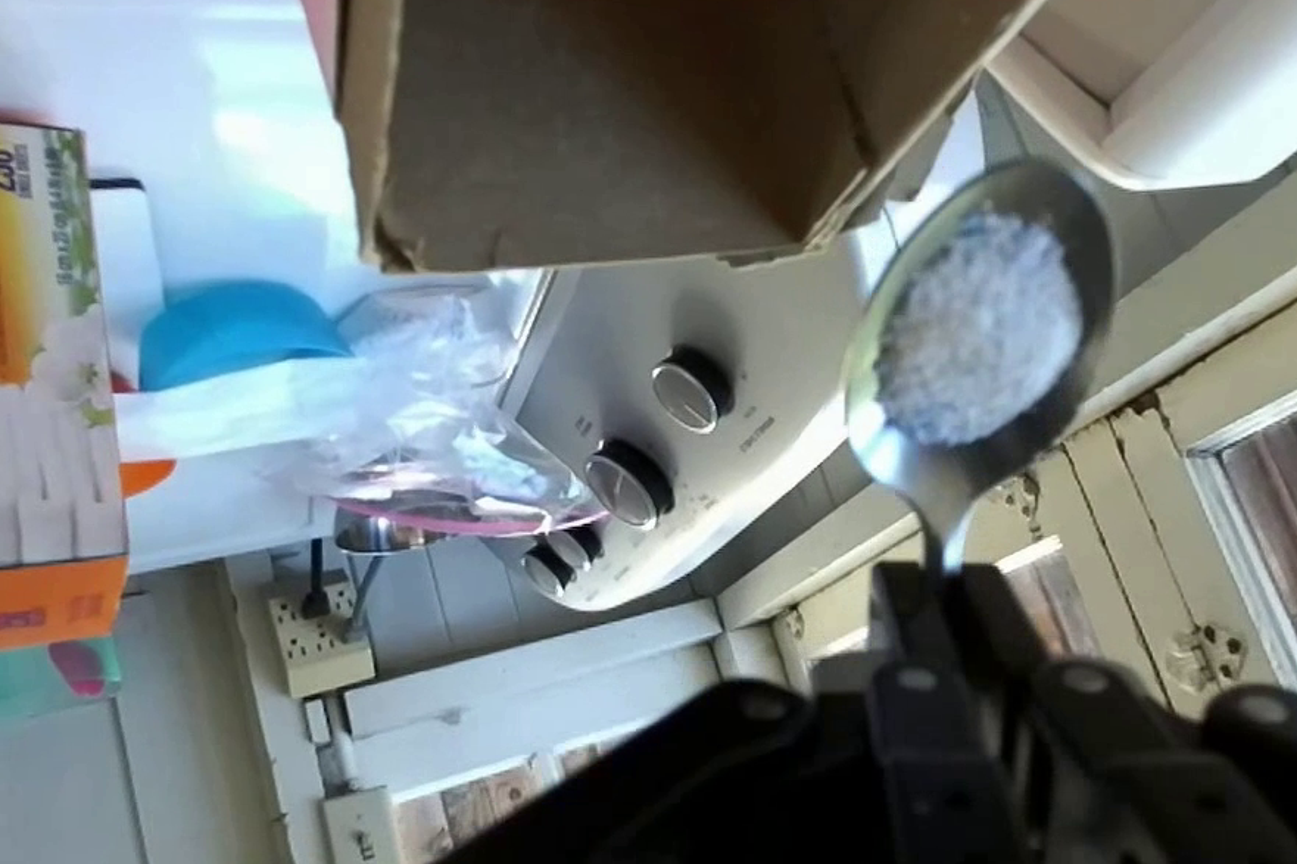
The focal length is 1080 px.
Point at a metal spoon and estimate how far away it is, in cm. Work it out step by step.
Pixel: (942, 476)
Edge pixels: (875, 479), (1093, 198)
Apparent span = sqrt((1093 - 875)^2 + (479 - 198)^2) = 356 px
Physical span ≈ 4.7 cm
Depth = focal length * physical span / apparent span = 1080 * 4.7 / 356 = 14.3 cm
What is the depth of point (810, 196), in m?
0.245
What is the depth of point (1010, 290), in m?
0.146
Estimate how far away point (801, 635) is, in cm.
132.0
